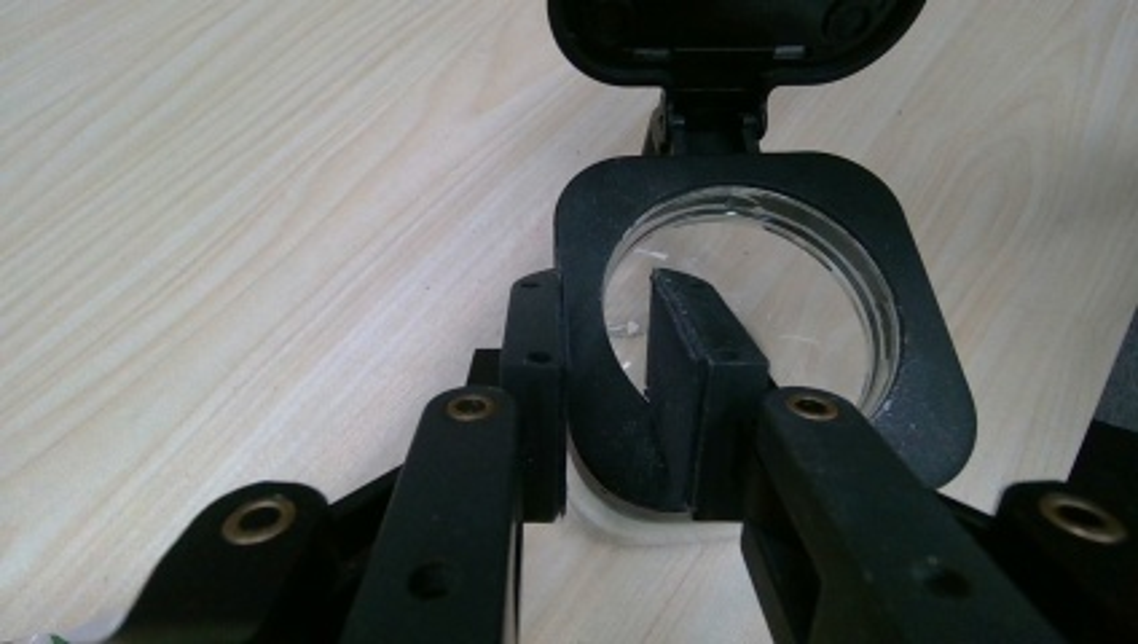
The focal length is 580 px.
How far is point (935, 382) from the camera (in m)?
0.09
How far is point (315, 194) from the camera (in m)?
0.22
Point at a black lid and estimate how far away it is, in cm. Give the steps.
Pixel: (747, 46)
Endpoints: (559, 45), (892, 45)
Span in the image = 892 - 559 = 333 px
Actual span ≈ 7.2 cm
Depth = focal length × actual span / span in the image = 580 × 7.2 / 333 = 12.5 cm
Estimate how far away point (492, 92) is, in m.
0.24
